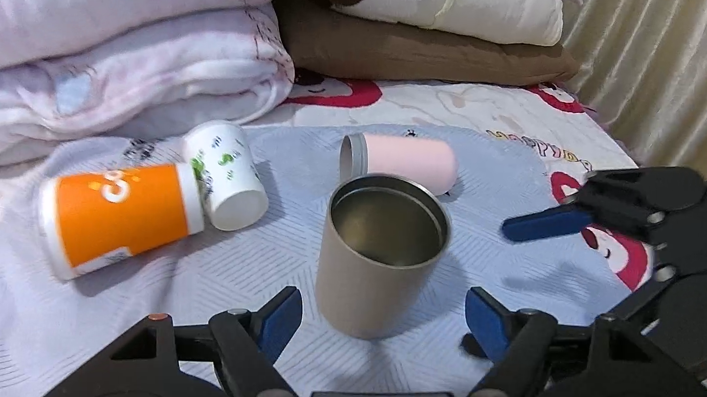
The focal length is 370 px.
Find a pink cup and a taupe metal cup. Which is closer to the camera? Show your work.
Pink cup: pixel (425, 161), depth ≈ 35.0 cm
Taupe metal cup: pixel (387, 229), depth ≈ 23.1 cm
Depths: 23.1 < 35.0
Answer: taupe metal cup
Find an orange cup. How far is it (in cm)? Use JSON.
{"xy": [105, 218], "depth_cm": 20.9}
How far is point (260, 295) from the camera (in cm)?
26.7
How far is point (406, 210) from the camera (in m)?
0.235
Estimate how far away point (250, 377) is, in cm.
6.7
